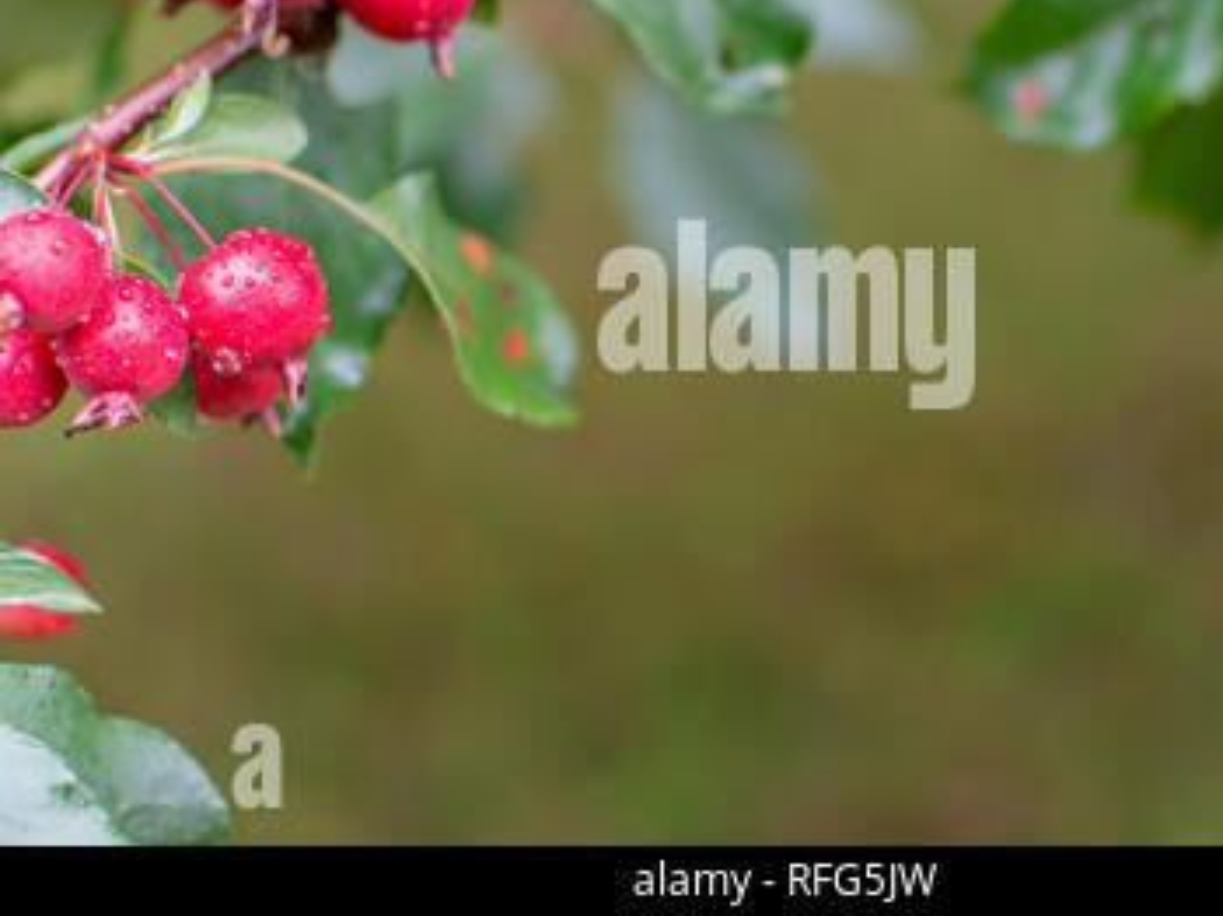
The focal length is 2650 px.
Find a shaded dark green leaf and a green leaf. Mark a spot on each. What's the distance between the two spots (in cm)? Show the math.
Shaded dark green leaf: at (1151, 5), depth ≈ 32.7 cm
Green leaf: at (456, 281), depth ≈ 29.9 cm
Difference in the image plane ≈ 8.9 cm
Depth difference = 32.7 − 29.9 = 2.8 cm
Distance = √(difference in the image plane² + depth difference²) = √(8.9² + 2.8²) = 9.3 cm
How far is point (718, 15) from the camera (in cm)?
31.4
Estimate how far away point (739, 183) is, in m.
0.480
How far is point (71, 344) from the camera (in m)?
0.252
